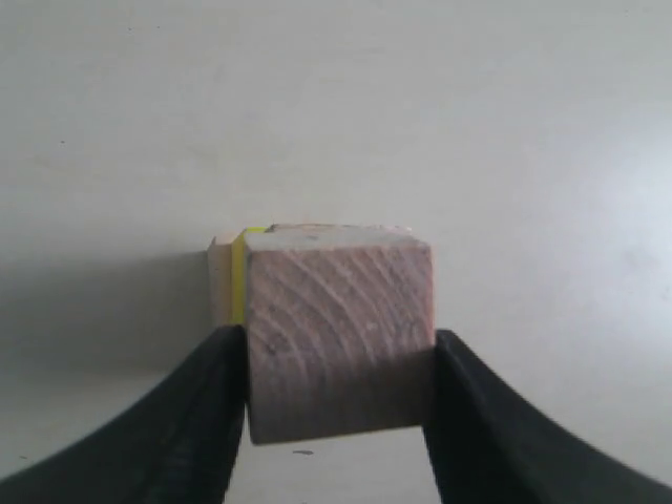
- nearest to cam (the point at (x=246, y=312)|the point at (x=60, y=37)): point at (x=246, y=312)
- Euclidean the point at (x=60, y=37)–the point at (x=116, y=255) (cm): 14
- viewer distance to the point at (x=560, y=445) (cm): 7
- the point at (x=548, y=247) ↔ the point at (x=104, y=401) distance (cm): 34
- farther item, the point at (x=104, y=401) vs the point at (x=548, y=247): point at (x=548, y=247)
